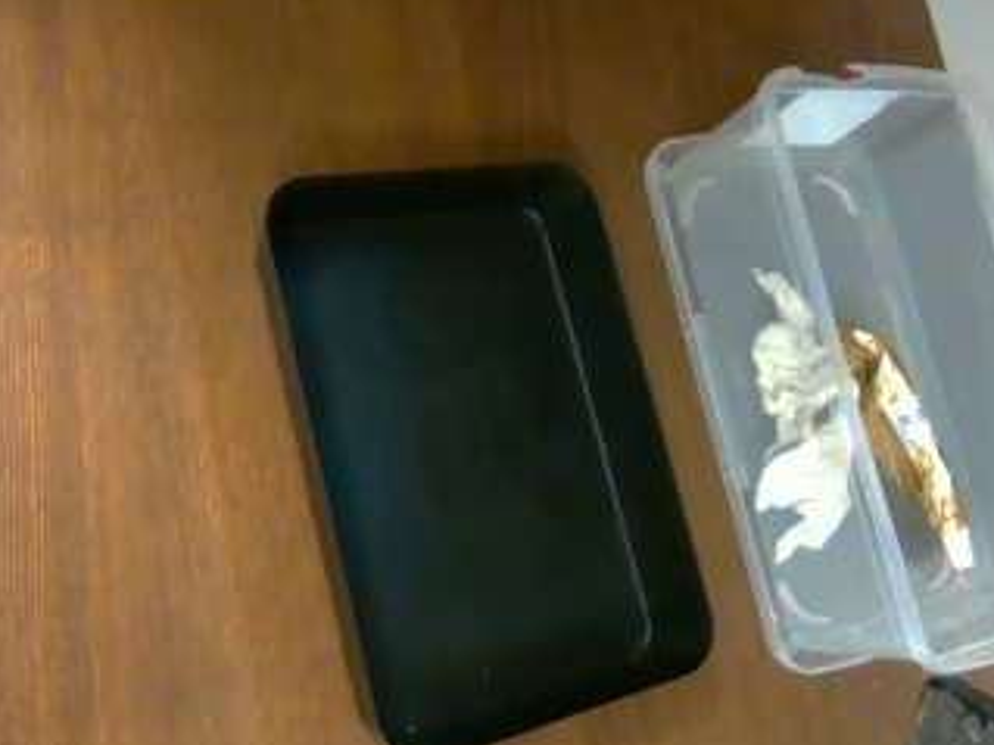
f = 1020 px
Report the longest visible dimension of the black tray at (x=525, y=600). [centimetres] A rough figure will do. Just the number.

28

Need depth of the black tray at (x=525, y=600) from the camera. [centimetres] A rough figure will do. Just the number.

51

